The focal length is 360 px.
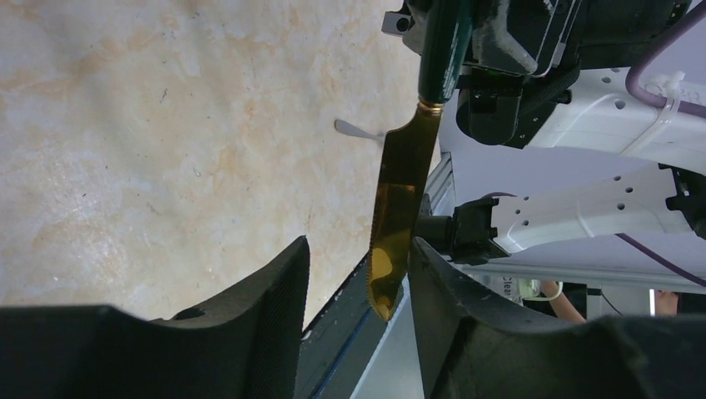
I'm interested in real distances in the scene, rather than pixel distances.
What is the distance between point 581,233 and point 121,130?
45.3cm

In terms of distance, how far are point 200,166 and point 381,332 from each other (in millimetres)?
340

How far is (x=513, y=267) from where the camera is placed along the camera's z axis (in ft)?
2.929

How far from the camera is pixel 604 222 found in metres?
0.390

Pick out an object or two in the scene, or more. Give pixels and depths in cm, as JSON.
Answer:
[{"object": "knife", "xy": [401, 195], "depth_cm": 11.6}]

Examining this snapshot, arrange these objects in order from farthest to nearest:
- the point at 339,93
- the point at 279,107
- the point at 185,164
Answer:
the point at 339,93 > the point at 279,107 > the point at 185,164

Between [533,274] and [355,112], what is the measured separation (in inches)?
26.23

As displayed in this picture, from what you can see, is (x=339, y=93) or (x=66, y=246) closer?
(x=66, y=246)

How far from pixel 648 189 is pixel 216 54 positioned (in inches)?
16.68

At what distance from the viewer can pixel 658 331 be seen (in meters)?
0.032

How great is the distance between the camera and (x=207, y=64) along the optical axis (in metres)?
0.248

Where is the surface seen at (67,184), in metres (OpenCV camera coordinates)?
(-0.143, -0.008, 0.175)

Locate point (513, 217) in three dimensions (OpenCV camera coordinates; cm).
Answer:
(20.2, 2.3, 46.9)

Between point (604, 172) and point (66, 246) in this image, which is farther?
point (604, 172)

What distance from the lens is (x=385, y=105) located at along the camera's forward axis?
51.6cm

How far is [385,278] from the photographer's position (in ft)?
0.421

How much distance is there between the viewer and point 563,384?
0.043 meters

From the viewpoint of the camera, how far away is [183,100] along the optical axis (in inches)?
9.11
